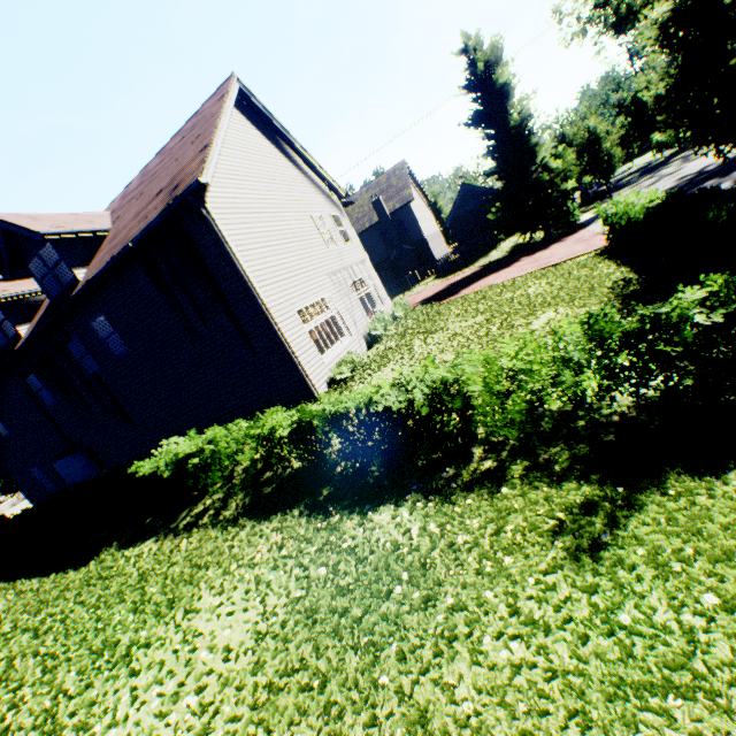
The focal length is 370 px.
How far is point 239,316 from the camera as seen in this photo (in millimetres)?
11352

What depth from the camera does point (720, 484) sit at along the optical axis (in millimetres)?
3854

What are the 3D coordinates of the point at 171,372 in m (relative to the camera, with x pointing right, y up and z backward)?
(-7.02, -0.14, -13.17)

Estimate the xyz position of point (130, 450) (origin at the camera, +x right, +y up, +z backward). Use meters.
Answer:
(-10.15, -3.51, -15.73)

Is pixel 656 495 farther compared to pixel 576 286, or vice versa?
pixel 576 286

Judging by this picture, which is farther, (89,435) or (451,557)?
(89,435)

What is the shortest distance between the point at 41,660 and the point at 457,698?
653 cm

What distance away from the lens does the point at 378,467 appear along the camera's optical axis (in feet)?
22.3

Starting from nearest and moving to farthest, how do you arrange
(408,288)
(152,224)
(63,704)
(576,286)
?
(63,704), (152,224), (576,286), (408,288)

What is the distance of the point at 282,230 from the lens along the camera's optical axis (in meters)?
13.2

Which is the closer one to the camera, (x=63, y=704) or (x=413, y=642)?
(x=413, y=642)

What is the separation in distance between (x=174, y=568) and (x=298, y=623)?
3.73 m

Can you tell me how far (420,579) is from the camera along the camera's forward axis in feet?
13.8

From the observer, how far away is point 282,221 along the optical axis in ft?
44.2

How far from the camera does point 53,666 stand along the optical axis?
539cm

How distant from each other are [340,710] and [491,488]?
3.05m

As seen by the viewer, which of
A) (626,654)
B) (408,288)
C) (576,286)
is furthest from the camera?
(408,288)

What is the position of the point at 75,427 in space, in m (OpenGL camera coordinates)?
(-12.99, -2.63, -16.33)

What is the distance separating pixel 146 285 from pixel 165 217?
8.89 feet

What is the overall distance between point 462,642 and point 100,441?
17.9 metres

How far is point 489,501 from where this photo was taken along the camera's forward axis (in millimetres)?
4887

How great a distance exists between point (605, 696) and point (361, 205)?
41.2m

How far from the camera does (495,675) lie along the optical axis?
3002 millimetres
